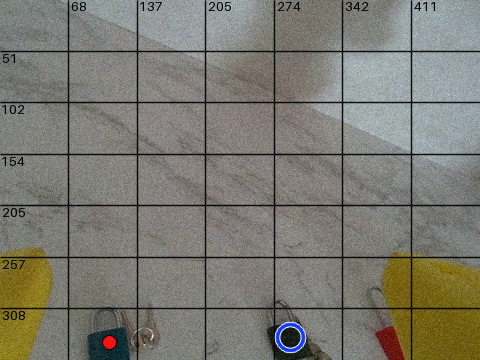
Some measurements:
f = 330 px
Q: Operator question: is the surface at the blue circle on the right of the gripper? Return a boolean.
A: True
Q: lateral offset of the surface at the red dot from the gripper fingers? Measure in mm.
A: 69 millimeters left.
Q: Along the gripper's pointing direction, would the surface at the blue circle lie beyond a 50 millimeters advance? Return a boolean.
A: True
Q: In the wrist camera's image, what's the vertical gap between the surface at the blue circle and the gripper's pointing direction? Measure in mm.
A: 180 millimeters down.
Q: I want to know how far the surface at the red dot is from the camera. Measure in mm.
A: 212 millimeters.
